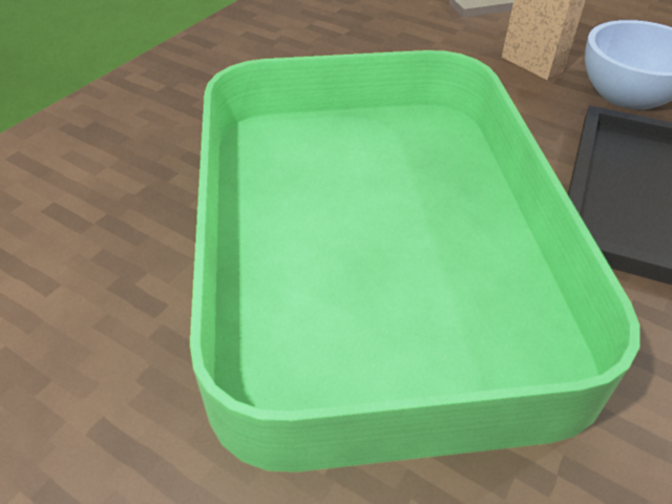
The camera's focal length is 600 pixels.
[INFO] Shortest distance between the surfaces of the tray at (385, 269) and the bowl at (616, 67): 87 millimeters
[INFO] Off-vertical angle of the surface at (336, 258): 90 degrees
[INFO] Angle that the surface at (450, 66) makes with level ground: 90 degrees
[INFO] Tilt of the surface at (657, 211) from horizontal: 0 degrees
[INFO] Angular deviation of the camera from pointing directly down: 44 degrees
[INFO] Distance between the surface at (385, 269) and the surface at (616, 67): 229 millimeters
